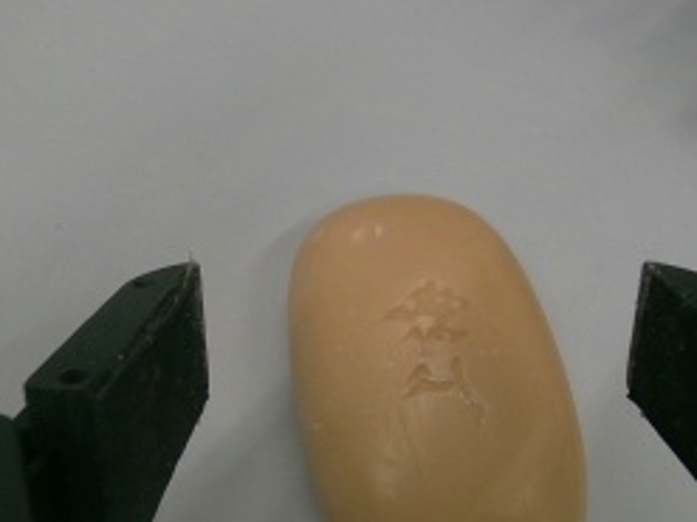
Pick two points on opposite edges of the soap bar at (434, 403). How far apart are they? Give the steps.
True span ≈ 5.4 cm
Edge pixels: (304, 436), (561, 372)
Span in pixels = √((561 − 304)² + (436 − 372)²) = 265 px
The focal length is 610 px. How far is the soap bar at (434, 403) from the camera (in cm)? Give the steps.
Depth = focal length × true span / span in pixels = 610 × 5.4 / 265 = 12.4 cm
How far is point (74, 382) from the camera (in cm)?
6.9
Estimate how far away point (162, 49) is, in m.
0.194
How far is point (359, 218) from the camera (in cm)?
14.2
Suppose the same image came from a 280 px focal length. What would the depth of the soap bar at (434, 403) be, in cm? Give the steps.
Depth = focal length × true span / span in pixels = 280 × 5.4 / 265 = 5.7 cm
